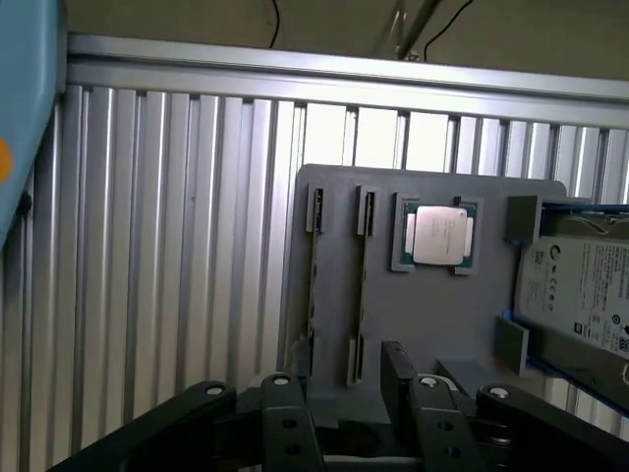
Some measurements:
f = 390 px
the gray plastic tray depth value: 29.4 centimetres
